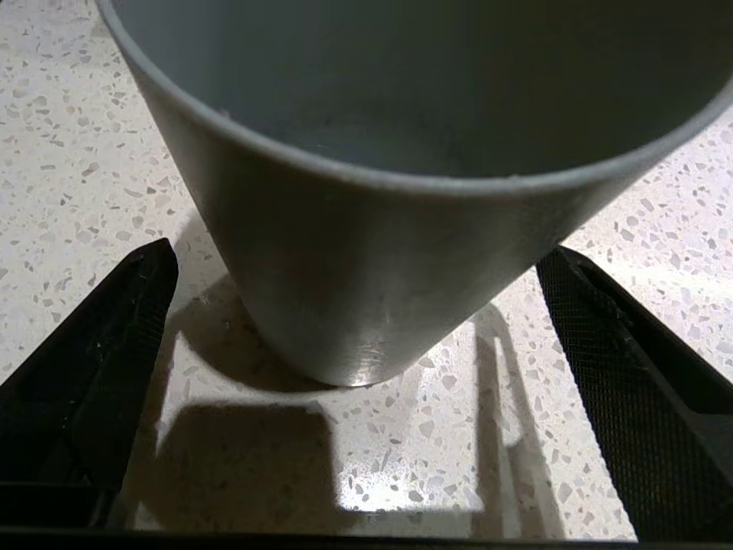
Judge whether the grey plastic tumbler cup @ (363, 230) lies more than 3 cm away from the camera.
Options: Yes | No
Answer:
Yes
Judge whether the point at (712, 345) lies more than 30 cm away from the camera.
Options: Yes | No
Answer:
No
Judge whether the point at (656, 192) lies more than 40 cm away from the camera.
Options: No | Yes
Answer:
No
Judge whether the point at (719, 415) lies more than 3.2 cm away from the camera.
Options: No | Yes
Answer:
Yes
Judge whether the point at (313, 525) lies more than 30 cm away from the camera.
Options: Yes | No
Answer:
No
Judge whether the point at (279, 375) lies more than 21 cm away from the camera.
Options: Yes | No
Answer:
No
